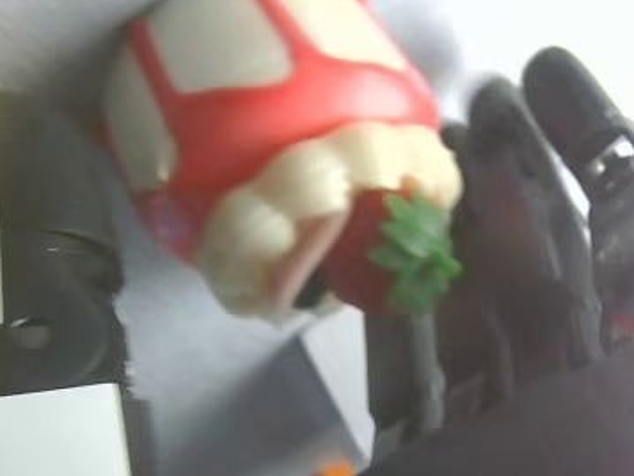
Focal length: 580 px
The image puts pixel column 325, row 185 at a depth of 102 mm.
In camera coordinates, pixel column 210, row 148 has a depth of 107 mm.
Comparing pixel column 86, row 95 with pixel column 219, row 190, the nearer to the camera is pixel column 219, row 190.
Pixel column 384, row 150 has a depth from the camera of 105 mm.
